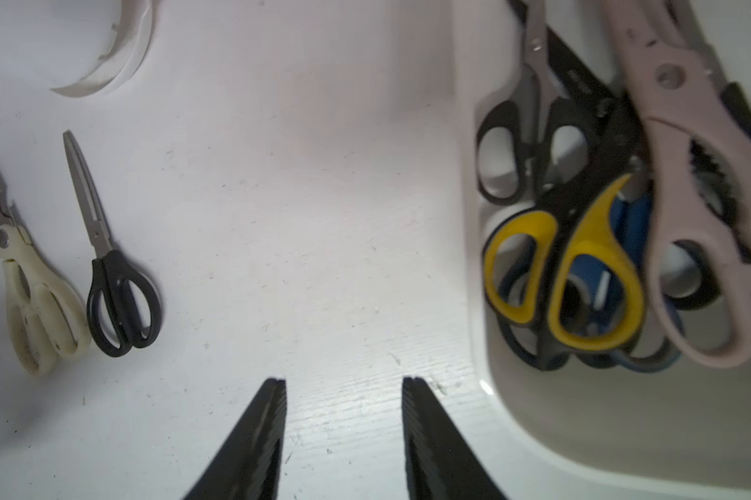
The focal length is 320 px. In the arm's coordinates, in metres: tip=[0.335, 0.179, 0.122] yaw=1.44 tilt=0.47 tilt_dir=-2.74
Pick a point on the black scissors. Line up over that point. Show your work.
Black scissors: pixel (535, 111)
Where the gripper would land: (383, 287)
Offset right in the image ~ 0.079 m
Offset up in the image ~ 0.095 m
Image right, in the arm's axes = (cos(yaw), sin(yaw)) = (cos(1.44), sin(1.44)) = (0.130, 0.991)
Image up, in the arm's axes = (-sin(yaw), cos(yaw)) = (-0.991, 0.130)
Move = offset right * image right + offset up * image up = 0.079 * (0.130, 0.991) + 0.095 * (-0.991, 0.130) = (-0.084, 0.091) m
Goal = tip + move = (0.335, 0.179) + (-0.084, 0.091) = (0.251, 0.270) m
Length of the move = sqrt((-0.084)**2 + 0.091**2) = 0.124 m
Lined up before the move (within 0.02 m)? 0.124 >= 0.02, so no
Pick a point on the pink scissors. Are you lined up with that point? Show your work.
Pink scissors: pixel (681, 111)
Where the gripper would land: (383, 287)
Offset right in the image ~ 0.129 m
Offset up in the image ~ 0.088 m
Image right, in the arm's axes = (cos(yaw), sin(yaw)) = (cos(1.44), sin(1.44)) = (0.130, 0.991)
Image up, in the arm's axes = (-sin(yaw), cos(yaw)) = (-0.991, 0.130)
Move = offset right * image right + offset up * image up = 0.129 * (0.130, 0.991) + 0.088 * (-0.991, 0.130) = (-0.070, 0.139) m
Goal = tip + move = (0.335, 0.179) + (-0.070, 0.139) = (0.265, 0.318) m
Length of the move = sqrt((-0.070)**2 + 0.139**2) = 0.156 m
Lined up (within 0.02 m)? 0.156 >= 0.02, so no
